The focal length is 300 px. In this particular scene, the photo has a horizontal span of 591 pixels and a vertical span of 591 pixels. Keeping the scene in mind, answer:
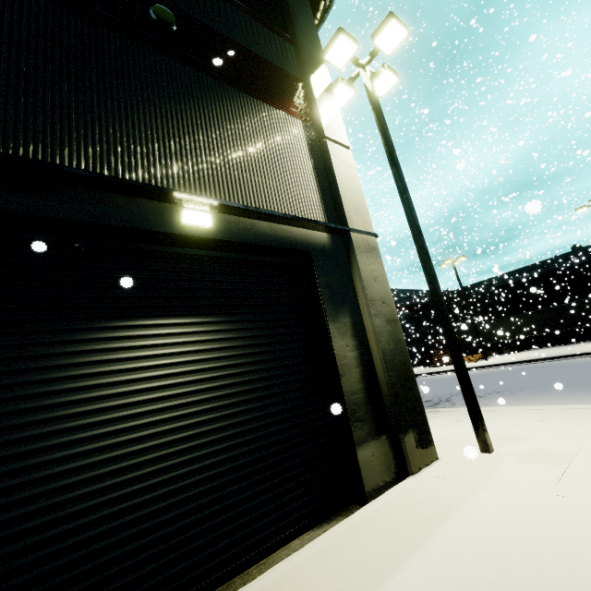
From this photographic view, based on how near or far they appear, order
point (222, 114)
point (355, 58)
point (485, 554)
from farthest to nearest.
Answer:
1. point (355, 58)
2. point (222, 114)
3. point (485, 554)

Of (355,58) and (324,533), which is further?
(355,58)

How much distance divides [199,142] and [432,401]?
13955mm

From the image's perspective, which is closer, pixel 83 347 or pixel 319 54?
pixel 83 347

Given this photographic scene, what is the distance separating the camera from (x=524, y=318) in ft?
103

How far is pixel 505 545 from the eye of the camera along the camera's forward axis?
3078mm

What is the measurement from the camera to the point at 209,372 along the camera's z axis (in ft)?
14.0

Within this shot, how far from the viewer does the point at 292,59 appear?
25.5ft

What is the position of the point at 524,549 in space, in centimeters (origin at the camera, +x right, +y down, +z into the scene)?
(230, 255, 296)

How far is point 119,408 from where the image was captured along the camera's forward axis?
350 centimetres

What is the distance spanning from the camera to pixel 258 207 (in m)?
5.38

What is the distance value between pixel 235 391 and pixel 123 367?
1.53 meters

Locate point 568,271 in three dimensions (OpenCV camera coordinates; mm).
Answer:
(30300, -2615, 32812)

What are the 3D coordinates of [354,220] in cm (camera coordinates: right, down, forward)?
(133, -171, 671)

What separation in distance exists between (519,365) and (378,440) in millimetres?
21208

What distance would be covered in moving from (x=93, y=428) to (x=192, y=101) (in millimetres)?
5336

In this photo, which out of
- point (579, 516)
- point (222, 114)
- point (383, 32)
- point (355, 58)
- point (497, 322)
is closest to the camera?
point (579, 516)

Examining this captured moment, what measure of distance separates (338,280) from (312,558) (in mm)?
4327

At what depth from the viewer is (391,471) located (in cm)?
526

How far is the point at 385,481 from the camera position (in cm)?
511

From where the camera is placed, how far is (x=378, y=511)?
428cm

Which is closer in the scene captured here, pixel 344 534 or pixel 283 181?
pixel 344 534

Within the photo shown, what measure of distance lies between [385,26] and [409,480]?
9.91 meters
